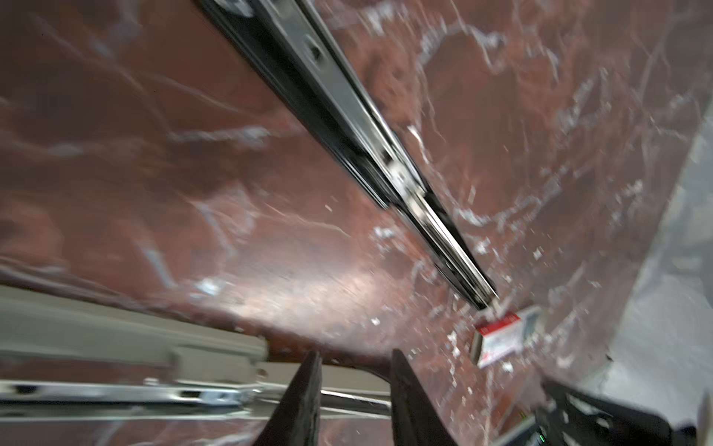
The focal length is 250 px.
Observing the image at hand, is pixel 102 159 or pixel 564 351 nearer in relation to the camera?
pixel 102 159

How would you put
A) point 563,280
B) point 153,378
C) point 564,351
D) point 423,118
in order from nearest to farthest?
1. point 153,378
2. point 423,118
3. point 563,280
4. point 564,351

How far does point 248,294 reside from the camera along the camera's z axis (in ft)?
0.492

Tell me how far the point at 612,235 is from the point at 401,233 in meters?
0.403

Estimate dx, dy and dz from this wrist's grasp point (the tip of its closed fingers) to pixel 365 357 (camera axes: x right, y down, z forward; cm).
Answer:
(0.9, 5.5, 11.6)

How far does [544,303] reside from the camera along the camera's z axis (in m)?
0.336

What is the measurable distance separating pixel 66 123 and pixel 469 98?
0.723ft

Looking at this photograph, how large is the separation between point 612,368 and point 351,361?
0.756m

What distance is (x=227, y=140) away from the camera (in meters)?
0.123

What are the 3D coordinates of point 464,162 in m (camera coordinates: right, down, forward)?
(0.087, -0.044, 0.199)

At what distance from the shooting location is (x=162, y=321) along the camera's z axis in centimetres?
13.1

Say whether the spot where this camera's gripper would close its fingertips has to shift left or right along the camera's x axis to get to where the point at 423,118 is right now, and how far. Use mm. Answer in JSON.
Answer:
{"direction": "right", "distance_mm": 47}

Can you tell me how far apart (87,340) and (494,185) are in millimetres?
280

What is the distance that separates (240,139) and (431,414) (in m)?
0.130

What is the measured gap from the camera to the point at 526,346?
349 millimetres

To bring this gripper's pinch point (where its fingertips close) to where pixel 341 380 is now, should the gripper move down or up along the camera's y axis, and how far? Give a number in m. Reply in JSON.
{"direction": "down", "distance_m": 0.056}

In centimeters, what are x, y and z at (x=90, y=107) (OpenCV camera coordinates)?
(-10.5, -4.3, 10.0)

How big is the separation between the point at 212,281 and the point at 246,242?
1.05 inches

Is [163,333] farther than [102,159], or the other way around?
[163,333]

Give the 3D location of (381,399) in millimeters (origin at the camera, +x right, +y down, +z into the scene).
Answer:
(20, 126, 190)

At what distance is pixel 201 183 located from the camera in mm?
124

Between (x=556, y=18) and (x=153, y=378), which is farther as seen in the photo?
(x=556, y=18)

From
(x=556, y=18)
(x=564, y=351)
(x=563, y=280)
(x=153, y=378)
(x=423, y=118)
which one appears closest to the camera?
(x=153, y=378)

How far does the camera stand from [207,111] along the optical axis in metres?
0.116

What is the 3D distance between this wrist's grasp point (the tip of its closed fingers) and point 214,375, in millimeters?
88

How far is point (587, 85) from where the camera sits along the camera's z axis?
0.244 metres

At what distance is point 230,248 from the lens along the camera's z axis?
13.8cm
